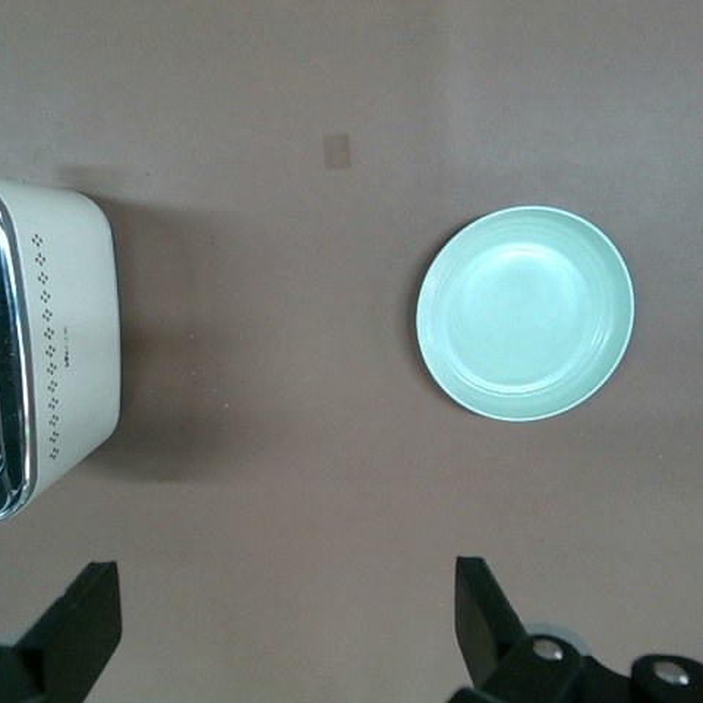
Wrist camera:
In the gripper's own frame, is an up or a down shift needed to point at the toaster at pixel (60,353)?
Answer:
Shift up.
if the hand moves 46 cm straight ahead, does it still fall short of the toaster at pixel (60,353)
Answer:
no
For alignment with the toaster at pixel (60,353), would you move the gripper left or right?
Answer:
The toaster at pixel (60,353)? left.
